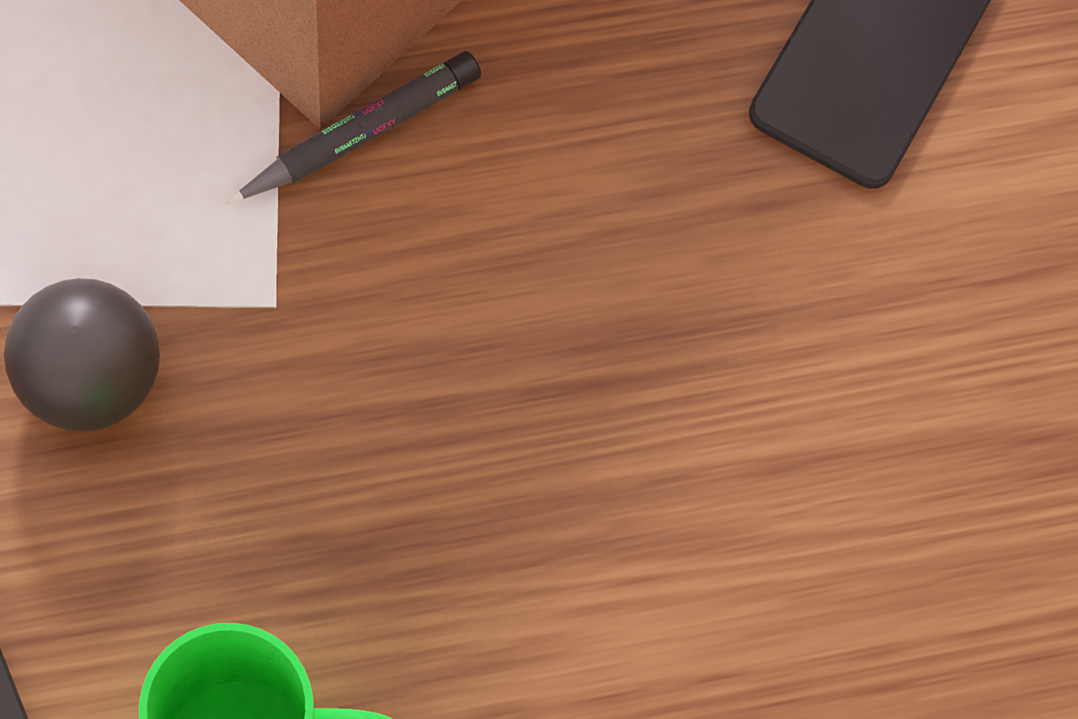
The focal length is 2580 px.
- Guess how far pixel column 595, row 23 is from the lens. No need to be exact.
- roughly 48 inches
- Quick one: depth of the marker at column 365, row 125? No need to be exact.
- roughly 47 inches
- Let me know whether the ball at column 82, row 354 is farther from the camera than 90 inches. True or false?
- false
